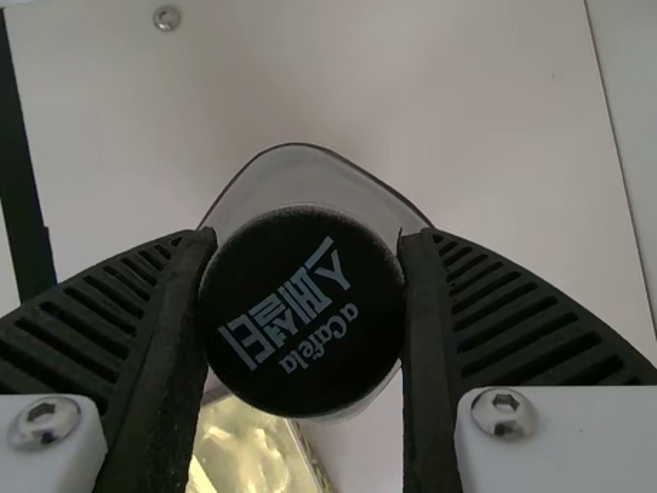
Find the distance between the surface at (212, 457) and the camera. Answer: about 24.1 cm
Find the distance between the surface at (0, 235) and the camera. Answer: about 28.3 cm
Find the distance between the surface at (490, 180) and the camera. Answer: about 29.3 cm
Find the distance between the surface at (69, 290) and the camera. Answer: about 9.6 cm
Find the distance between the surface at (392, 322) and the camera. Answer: about 9.9 cm
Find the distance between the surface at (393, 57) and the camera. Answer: about 29.0 cm
